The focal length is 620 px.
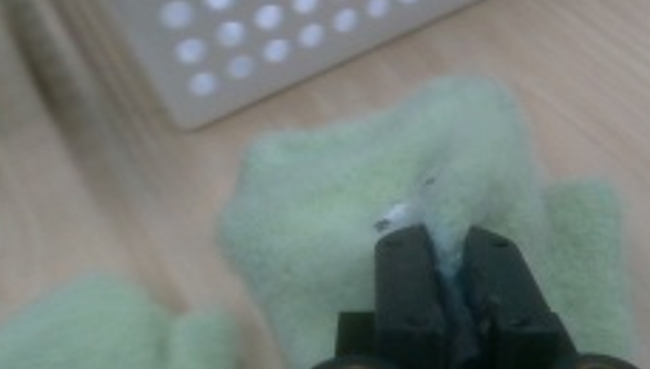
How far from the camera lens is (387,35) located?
0.260 m

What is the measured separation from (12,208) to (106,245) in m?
0.043

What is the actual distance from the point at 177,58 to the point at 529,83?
13.6 cm

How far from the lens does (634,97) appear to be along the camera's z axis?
237 mm

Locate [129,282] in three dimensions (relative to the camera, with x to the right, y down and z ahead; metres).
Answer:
(-0.064, 0.033, 0.208)

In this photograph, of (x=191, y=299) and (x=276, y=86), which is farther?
(x=276, y=86)

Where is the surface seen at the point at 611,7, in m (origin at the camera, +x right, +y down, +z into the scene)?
(0.128, -0.079, 0.271)

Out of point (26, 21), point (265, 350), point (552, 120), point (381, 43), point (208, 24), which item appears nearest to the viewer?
point (265, 350)

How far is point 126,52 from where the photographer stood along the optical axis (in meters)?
0.286

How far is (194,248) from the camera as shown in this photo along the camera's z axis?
21.8 cm

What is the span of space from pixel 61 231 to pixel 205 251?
5.5 cm

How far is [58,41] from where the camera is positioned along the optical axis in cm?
29.6

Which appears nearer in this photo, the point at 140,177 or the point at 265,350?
the point at 265,350

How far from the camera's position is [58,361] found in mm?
184

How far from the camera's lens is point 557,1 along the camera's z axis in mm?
276

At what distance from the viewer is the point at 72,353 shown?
185 millimetres

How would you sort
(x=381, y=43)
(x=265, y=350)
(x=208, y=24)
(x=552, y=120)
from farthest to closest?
(x=381, y=43) → (x=552, y=120) → (x=208, y=24) → (x=265, y=350)

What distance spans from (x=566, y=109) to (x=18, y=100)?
0.226 meters

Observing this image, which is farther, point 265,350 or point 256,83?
point 256,83

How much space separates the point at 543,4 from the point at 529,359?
0.790ft

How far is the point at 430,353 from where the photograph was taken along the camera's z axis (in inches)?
2.81

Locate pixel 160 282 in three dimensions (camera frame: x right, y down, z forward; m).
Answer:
(-0.055, 0.033, 0.212)

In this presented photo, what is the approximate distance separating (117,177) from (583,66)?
0.191m
